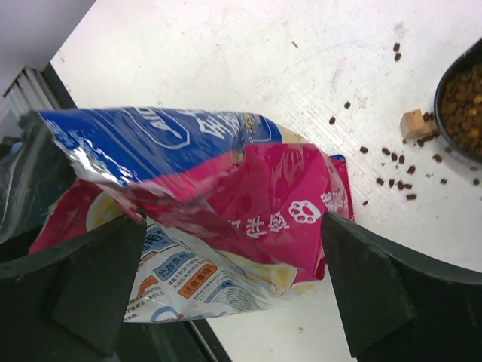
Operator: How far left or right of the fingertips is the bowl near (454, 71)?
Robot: right: 21.5 cm
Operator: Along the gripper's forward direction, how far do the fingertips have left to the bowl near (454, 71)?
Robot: 18.6 cm
